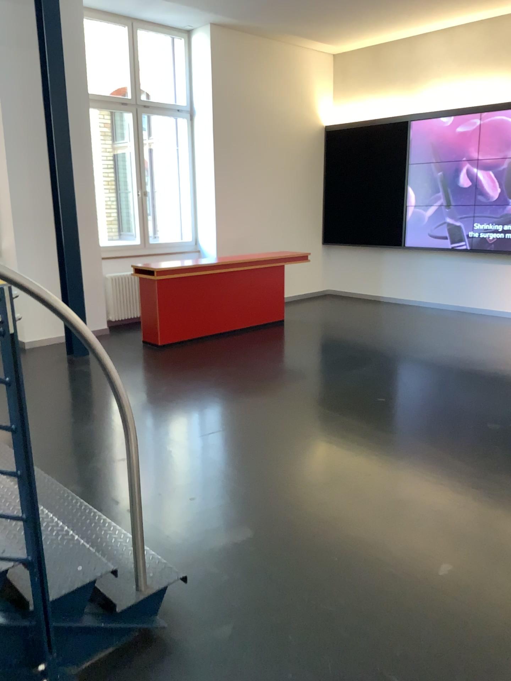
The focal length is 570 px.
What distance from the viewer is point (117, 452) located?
374 centimetres

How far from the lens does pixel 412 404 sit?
177 inches

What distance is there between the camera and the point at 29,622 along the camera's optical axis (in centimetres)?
178

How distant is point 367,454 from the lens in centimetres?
362

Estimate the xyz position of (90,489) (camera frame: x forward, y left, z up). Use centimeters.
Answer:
(306, 88, -84)

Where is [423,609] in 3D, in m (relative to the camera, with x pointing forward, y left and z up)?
(2.24, -0.67, -1.09)

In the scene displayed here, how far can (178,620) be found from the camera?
2199 mm

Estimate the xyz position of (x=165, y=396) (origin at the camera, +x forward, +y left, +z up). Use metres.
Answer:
(4.61, 0.73, -0.51)

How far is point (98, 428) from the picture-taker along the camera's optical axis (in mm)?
4184

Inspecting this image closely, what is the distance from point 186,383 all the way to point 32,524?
3.28 metres

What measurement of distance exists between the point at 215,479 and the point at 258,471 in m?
0.27

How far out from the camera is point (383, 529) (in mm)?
2791

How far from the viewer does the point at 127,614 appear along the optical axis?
6.70 feet

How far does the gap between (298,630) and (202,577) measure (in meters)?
0.50

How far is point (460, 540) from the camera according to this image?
2699mm

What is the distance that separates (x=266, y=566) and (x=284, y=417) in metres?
1.79

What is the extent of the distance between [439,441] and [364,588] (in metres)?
1.68
